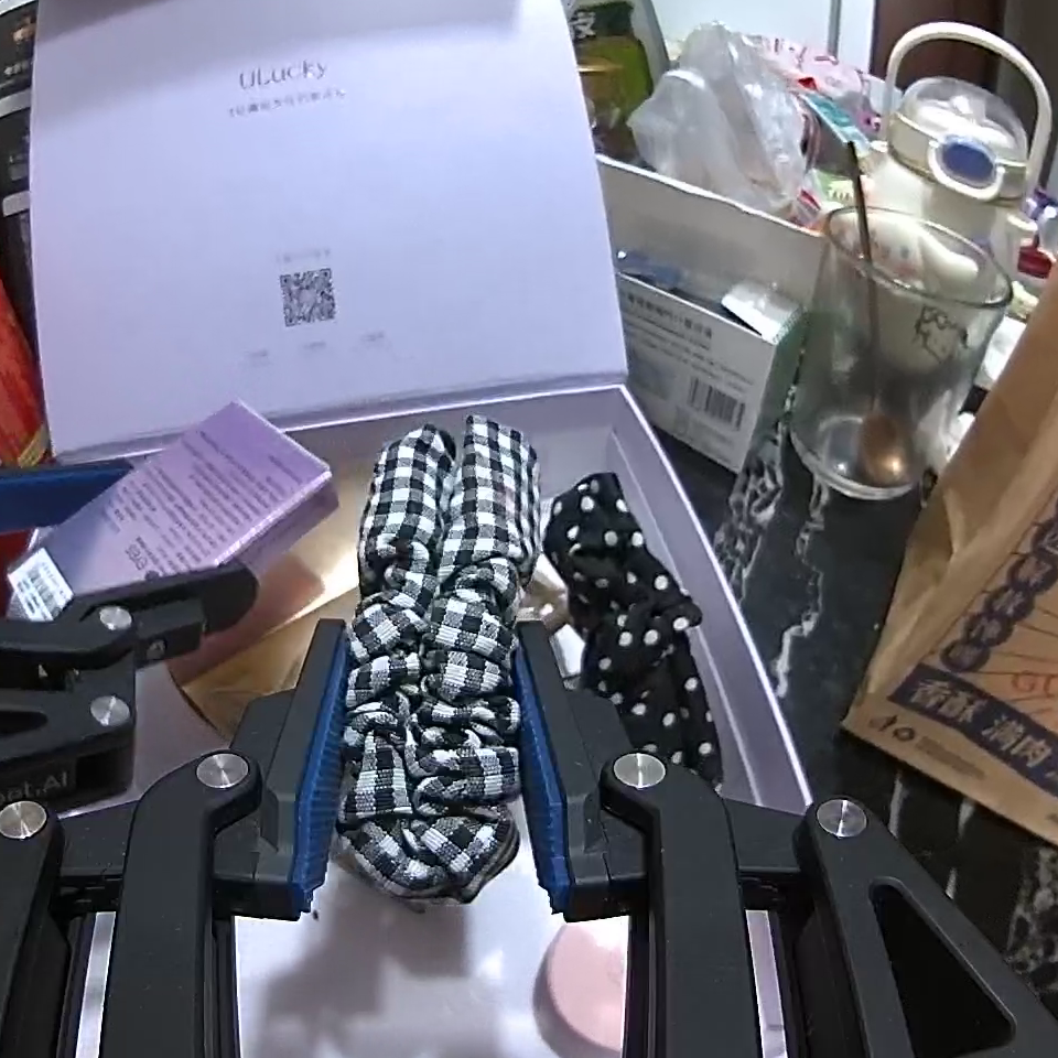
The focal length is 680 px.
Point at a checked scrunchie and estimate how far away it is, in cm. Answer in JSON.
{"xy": [446, 531], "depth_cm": 12.6}
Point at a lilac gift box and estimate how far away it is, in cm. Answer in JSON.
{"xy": [319, 197], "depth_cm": 22.8}
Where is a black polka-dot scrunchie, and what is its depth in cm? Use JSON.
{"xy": [630, 611], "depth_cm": 14.1}
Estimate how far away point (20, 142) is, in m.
0.246
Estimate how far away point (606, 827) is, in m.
0.071
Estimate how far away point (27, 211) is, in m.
0.259
